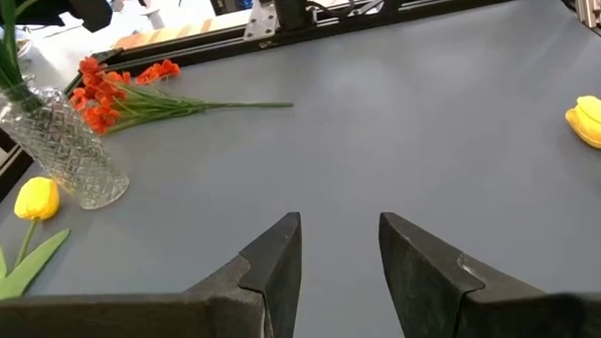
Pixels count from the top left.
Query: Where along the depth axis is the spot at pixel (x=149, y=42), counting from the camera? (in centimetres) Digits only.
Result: 63.7
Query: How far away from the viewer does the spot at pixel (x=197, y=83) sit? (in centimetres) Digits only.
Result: 48.5
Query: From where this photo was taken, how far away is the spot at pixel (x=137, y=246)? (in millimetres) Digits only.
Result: 301
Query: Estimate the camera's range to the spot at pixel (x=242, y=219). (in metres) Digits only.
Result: 0.297
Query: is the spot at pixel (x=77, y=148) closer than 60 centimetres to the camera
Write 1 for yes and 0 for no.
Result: 1
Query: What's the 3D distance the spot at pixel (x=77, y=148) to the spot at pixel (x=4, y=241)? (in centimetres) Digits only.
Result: 14.1
